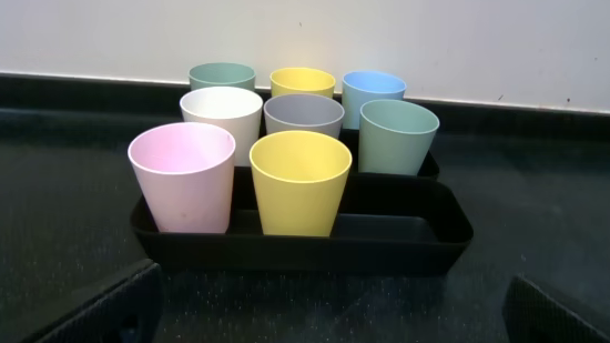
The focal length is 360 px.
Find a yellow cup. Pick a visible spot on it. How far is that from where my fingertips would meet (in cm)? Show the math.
Where the fingertips would meet: pixel (315, 311), depth: about 9.6 cm
Yellow cup: pixel (302, 160), depth: about 29.6 cm
Forward = object depth - fingertip depth = 29.6 - 9.6 = 20.0 cm
Right of the fingertips: about -1.1 cm
Down from the fingertips: about -5.1 cm
Distance = sqrt(forward^2 + right^2 + down^2) = sqrt(20.0^2 + (-1.1)^2 + (-5.1)^2) = 20.7 cm
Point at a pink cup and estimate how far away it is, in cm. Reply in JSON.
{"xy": [181, 153], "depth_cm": 28.6}
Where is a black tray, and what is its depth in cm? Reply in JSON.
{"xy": [403, 231], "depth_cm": 33.1}
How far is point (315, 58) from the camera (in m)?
0.45
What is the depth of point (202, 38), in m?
0.45
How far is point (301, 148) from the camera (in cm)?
29.1
